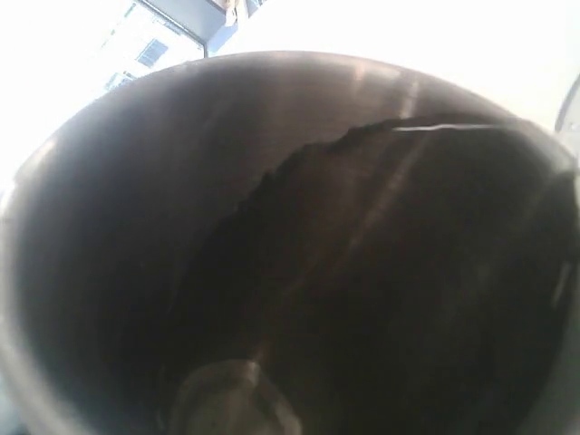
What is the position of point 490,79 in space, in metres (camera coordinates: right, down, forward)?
(0.139, -0.082, 0.311)

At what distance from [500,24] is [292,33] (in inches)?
9.93

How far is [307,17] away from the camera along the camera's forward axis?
0.51 metres

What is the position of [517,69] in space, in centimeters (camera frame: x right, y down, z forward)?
(15.2, -8.5, 29.9)

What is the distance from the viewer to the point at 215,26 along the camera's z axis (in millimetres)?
1971

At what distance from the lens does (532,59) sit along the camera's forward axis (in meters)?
0.29

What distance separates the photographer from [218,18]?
197.1cm

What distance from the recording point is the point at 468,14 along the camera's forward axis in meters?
0.35

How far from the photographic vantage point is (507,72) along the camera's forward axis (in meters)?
0.30

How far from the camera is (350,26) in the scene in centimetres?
44.5

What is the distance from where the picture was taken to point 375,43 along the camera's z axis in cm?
40.8

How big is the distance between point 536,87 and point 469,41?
0.07 m

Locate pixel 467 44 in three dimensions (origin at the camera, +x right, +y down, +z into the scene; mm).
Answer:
(133, -114, 337)

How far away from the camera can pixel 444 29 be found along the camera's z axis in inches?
14.13

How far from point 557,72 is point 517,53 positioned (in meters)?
0.03
